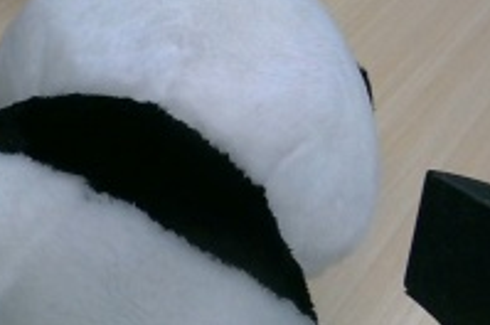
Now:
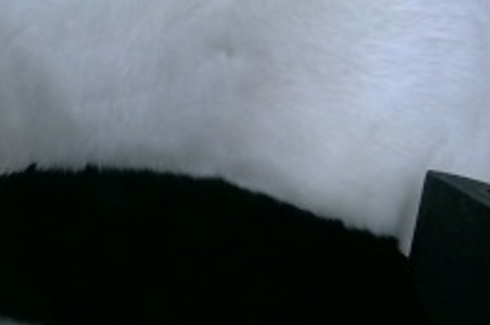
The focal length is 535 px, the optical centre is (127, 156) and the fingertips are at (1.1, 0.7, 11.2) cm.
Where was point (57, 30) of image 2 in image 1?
[80, 17]
